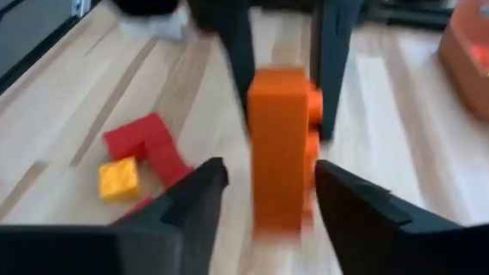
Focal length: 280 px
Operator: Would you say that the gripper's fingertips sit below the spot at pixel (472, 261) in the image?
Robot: No
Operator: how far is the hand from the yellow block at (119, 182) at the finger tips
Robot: About 19.3 cm
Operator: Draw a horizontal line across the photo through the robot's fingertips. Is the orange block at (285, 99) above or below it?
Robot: Above
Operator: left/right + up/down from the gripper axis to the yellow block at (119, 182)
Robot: 12.5 cm left / 8.3 cm down
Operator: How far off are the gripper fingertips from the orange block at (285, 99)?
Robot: About 3.3 cm
